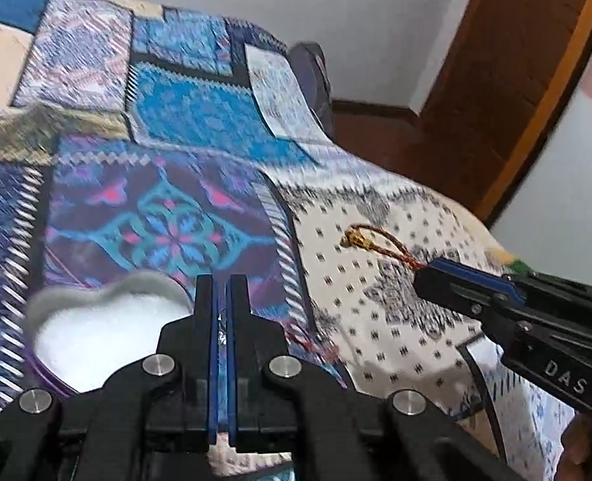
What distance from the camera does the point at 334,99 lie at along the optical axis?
6.484 ft

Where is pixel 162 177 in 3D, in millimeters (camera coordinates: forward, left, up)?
(316, 111, 52)

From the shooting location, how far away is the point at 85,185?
278 millimetres

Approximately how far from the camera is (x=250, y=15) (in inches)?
55.66

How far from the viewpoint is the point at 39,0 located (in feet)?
1.657

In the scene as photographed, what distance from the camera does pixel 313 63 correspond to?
5.058 ft

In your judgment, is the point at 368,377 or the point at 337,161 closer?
the point at 368,377

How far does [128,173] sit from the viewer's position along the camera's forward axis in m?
0.305

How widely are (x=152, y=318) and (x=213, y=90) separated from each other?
51.9 cm

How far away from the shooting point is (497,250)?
416 mm

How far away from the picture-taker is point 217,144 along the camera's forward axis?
501 millimetres

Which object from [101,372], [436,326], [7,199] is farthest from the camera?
[436,326]

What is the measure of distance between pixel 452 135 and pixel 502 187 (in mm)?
920

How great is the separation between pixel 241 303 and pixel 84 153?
0.275 m

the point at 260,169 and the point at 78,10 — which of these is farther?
the point at 78,10

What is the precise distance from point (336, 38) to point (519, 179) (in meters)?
1.066

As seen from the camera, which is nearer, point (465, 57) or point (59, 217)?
point (59, 217)

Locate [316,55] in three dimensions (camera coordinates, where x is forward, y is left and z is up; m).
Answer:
(1.558, -0.109, 0.775)

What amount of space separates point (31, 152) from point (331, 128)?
1.406 m

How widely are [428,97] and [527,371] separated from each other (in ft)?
7.550

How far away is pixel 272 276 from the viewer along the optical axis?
30.8cm

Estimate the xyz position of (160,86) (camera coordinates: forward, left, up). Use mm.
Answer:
(567, 211, 242)

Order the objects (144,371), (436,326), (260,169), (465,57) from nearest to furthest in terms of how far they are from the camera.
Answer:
(144,371) → (436,326) → (260,169) → (465,57)
